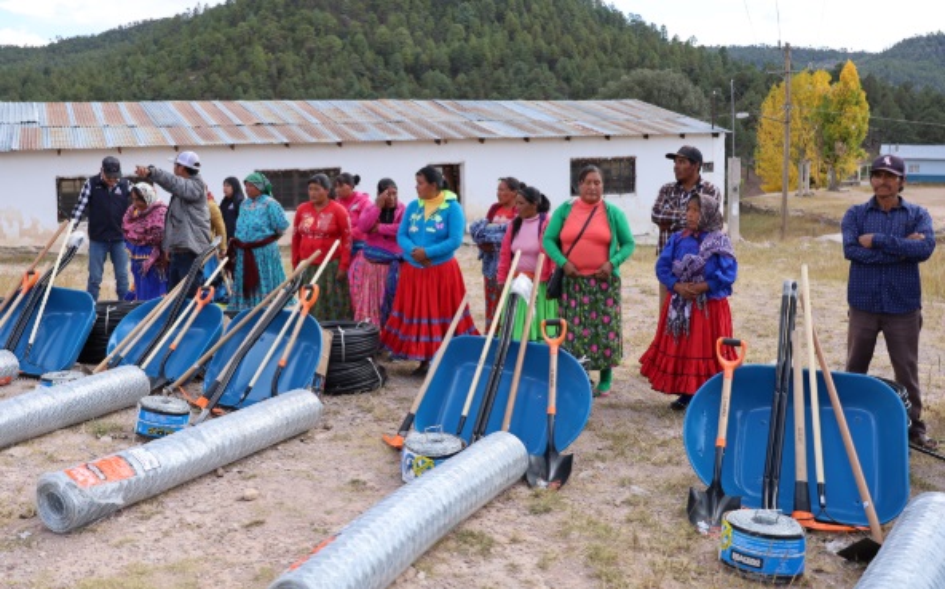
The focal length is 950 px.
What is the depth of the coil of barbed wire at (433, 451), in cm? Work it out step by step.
Edge pixels: (401, 478), (465, 440)
True size ≈ 33.7 cm
Size in pixels = sqrt((465 - 401)^2 + (478 - 440)^2) = 74 px
Depth = focal length * true size / size in pixels = 950 * 33.7 / 74 = 432.6 cm
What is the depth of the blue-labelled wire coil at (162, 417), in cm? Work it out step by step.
Edge pixels: (136, 416), (190, 416)
True size ≈ 28.0 cm
Size in pixels = 190 - 136 = 54 px
Depth = focal length * true size / size in pixels = 950 * 28.0 / 54 = 492.6 cm
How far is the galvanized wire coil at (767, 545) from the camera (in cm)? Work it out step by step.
Edge pixels: (719, 545), (805, 545)
True size ≈ 30.9 cm
Size in pixels = 805 - 719 = 86 px
Depth = focal length * true size / size in pixels = 950 * 30.9 / 86 = 341.3 cm
